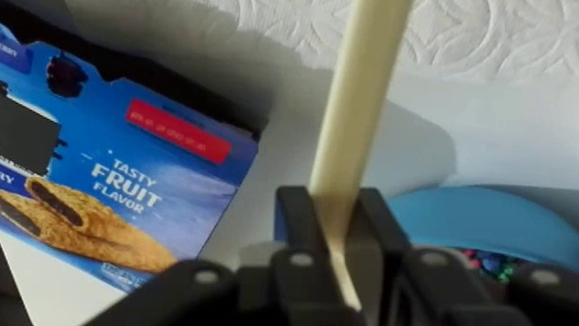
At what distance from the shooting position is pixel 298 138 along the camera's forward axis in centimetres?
34.5

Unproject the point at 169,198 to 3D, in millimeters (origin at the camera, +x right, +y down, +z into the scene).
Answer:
(-61, 18, 337)

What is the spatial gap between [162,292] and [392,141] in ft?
0.761

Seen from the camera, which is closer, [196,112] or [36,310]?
[196,112]

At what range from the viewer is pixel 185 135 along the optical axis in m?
0.308

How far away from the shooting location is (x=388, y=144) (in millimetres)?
334

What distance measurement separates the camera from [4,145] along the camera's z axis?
0.335 meters

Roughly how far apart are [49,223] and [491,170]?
0.790 ft

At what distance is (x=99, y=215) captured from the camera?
0.360 meters

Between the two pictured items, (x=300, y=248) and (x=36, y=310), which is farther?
(x=36, y=310)

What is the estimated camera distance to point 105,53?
315mm

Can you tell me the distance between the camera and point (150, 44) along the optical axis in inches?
12.71

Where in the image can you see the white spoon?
(367,69)

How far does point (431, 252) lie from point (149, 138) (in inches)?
7.94

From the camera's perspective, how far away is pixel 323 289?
12.0cm

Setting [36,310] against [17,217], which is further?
[36,310]

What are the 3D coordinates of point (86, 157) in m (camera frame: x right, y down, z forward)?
(-0.103, -0.003, 0.330)
